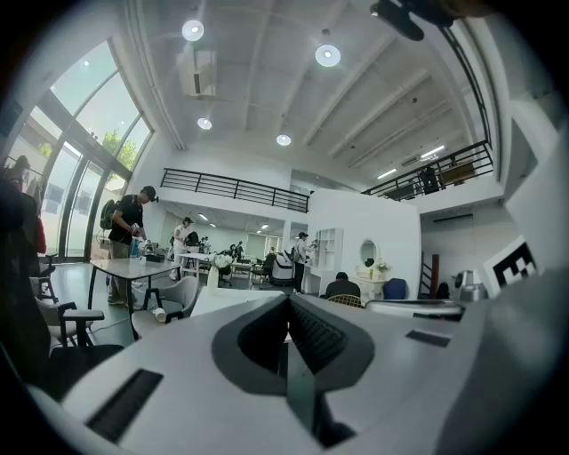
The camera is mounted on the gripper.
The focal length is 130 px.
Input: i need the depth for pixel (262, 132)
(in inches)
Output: 192.3 inches
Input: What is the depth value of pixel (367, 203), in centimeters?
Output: 273.9 centimeters
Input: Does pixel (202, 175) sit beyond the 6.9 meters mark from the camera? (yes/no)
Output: no
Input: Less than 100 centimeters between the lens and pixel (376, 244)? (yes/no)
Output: no
